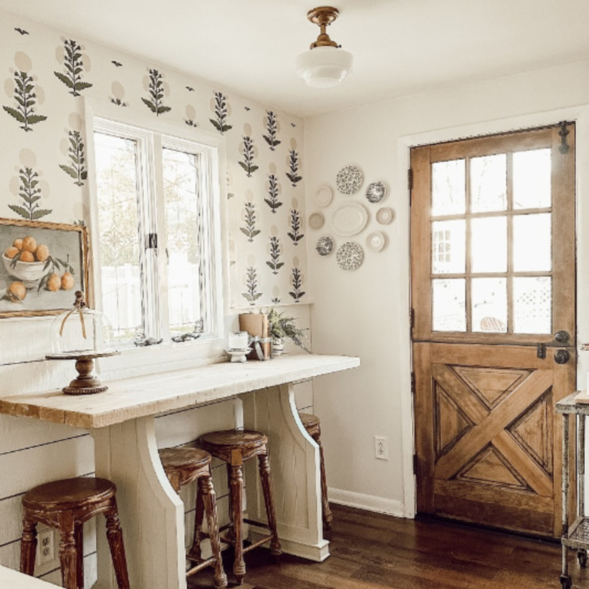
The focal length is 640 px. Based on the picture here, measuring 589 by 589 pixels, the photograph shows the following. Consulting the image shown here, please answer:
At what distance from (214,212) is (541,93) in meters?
1.80

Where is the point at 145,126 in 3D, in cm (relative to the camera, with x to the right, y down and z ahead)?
(-69, -79, 299)

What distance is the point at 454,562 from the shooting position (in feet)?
10.2

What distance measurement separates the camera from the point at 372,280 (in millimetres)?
3822

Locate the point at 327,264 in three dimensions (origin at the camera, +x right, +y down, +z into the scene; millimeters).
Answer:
(207, -190, 4016)

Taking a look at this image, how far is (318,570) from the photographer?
3.06 m

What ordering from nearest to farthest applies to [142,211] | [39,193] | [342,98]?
[39,193]
[142,211]
[342,98]

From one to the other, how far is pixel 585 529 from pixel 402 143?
7.22ft

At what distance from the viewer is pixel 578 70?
317 centimetres

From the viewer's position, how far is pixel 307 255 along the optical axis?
410 cm

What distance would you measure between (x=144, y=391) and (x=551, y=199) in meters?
2.23

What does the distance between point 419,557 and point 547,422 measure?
3.16 ft

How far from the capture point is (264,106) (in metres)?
3.75

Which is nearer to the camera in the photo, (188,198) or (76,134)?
(76,134)

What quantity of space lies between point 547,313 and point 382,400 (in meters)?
1.07

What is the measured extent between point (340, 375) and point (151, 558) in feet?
5.86

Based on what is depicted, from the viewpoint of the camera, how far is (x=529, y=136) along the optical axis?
3.33 meters

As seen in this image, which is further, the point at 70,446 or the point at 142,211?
the point at 142,211

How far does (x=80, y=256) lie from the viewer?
2678 millimetres

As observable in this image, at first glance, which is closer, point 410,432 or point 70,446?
point 70,446

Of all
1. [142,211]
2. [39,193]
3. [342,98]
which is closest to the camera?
[39,193]

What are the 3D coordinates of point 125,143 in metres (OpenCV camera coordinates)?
(-0.80, -0.72, 3.04)

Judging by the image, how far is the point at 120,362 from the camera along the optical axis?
9.30 ft
